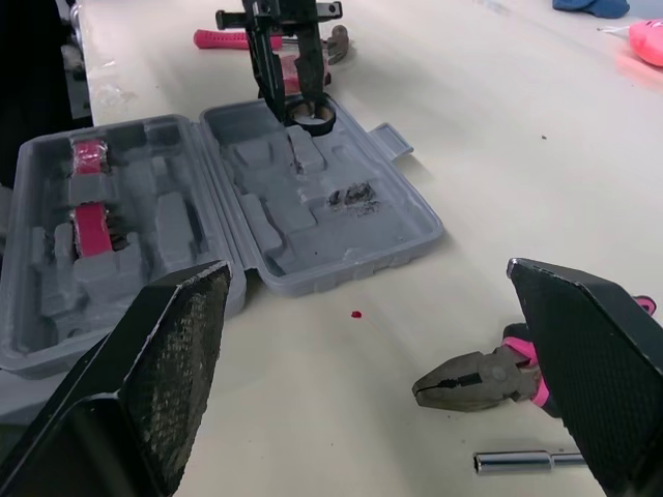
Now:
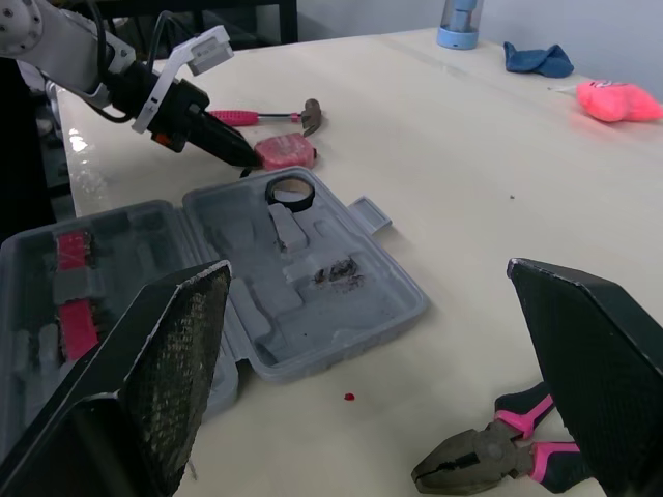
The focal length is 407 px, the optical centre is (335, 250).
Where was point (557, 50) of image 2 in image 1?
out of view
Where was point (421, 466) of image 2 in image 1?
[422, 380]
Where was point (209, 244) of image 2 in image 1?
[225, 161]
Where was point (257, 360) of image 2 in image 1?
[266, 270]
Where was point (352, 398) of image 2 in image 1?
[359, 315]
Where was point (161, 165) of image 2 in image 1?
[180, 83]
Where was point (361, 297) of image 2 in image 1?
[375, 222]
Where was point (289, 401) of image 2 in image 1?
[296, 313]
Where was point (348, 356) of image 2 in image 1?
[358, 276]
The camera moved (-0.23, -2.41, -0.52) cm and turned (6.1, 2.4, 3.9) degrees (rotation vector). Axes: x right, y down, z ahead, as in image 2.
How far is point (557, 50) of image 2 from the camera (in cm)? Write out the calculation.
Match in image 1: out of view, so can't triangulate
Estimated depth ~ 62.0 cm
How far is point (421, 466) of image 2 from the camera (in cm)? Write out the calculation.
Match in image 1: (422, 380)
Lens distortion: small
Without the rotation = (422, 380) rotated by (-6.1, -2.4, -3.9) degrees = (418, 422)
Disparity in y = 422 - 466 = -44 px
Pixels from centre = 422 - 250 = 172 px
Depth = (focal length * move down - pixels from centre * move ahead) / disparity = (407 * (-2.41) - 172 * (-0.52)) / (-44) = (-980.87 - (-89.44)) / (-44) = -891.43 / (-44) = 20.3 cm
